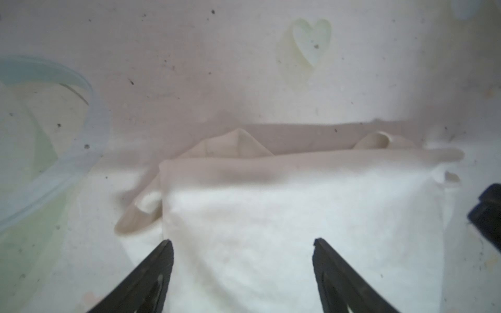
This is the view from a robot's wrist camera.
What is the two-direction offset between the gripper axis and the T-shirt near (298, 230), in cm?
Shift 4.6 cm right and 3.2 cm down.
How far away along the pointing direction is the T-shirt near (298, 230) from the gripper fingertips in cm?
4.0 cm forward.
